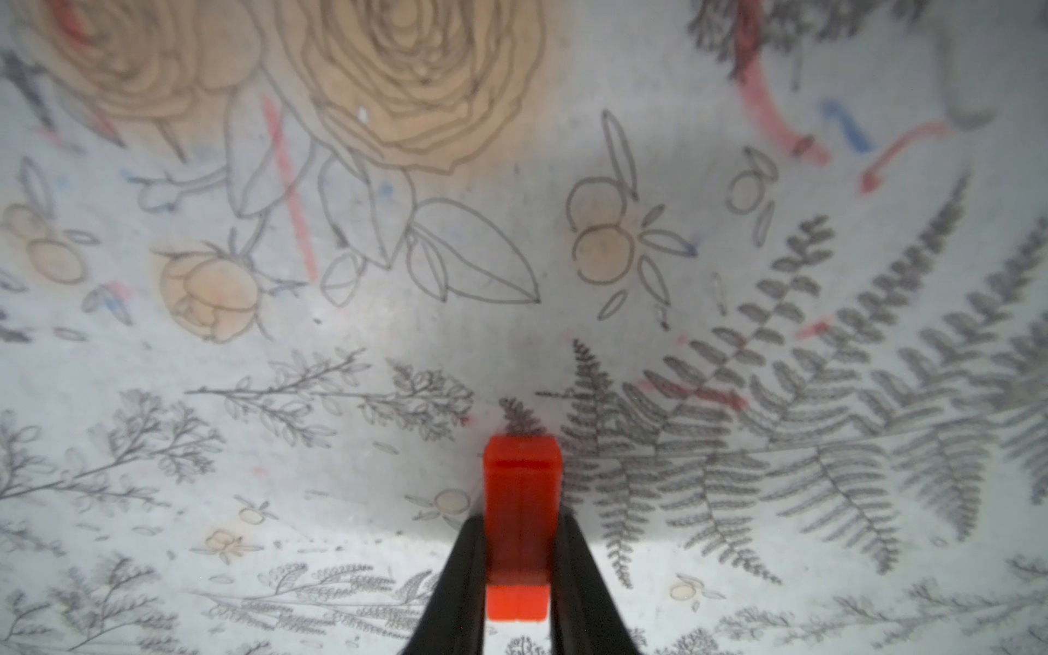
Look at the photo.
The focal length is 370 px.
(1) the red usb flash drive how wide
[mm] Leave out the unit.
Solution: 16
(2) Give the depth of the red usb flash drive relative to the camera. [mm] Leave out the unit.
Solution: 78
